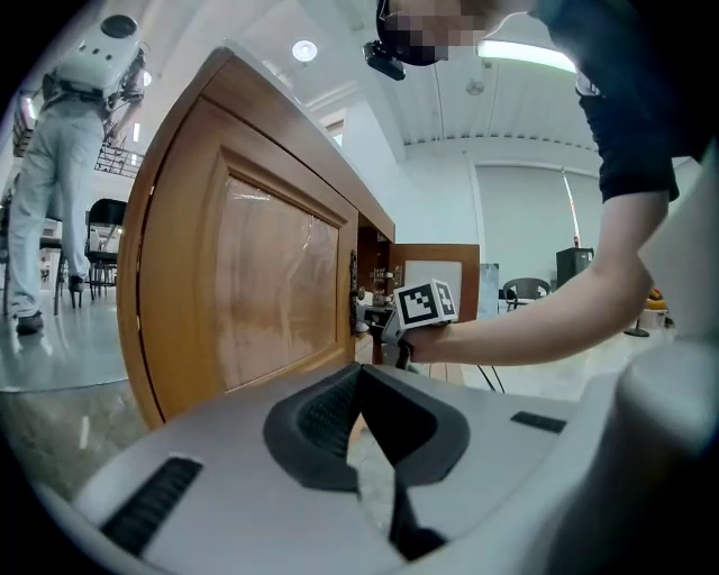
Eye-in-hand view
Pixel (435, 190) — depth, in feet?
7.3 feet
distance from camera to pixel (473, 160), in feet?
6.4 feet
Less than 3 feet from the camera: is that where pixel (493, 301) is? (Y/N)
N
Estimate the camera's range to pixel (457, 199). Use feet.
6.9 feet
Find the distance between pixel (443, 140) and the camera. Use feet.
6.7 feet
